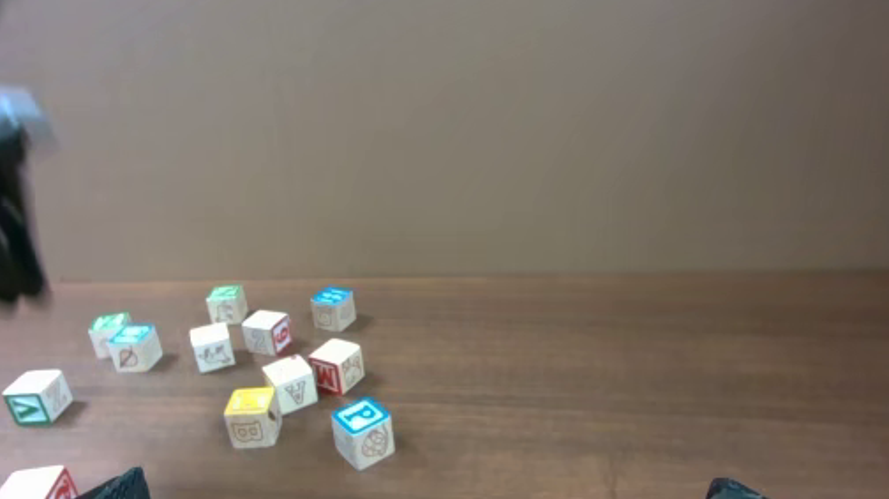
Held up as a printed transparency and seen from its printed side, which side of the white cube at x=39, y=489 would the pale wooden cube at x=362, y=420 be on, right or left?
a: left
b: right
Answer: b
Would a block dropped immediately to the image-left of the white cube at x=39, y=489 crowd the space between the white cube at x=39, y=489 and the top cube at x=334, y=305?
a: no
b: yes
Answer: a
Under the rule 'ignore the top cube at x=334, y=305 unless it is the nearer of it and the white cube at x=39, y=489 to the lens', is the top cube at x=334, y=305 ignored?
a: yes
b: no
Answer: a
Pulling a blind down over this picture from the top, which disappears first: the pale wooden cube at x=362, y=420 or the top cube at x=334, y=305?
a: the top cube
b: the pale wooden cube
Answer: a
With fake shallow focus locked on the nearest part of the scene, which of the white cube at x=39, y=489 or the top cube at x=334, y=305 would look softer?
a: the white cube
b: the top cube
Answer: b
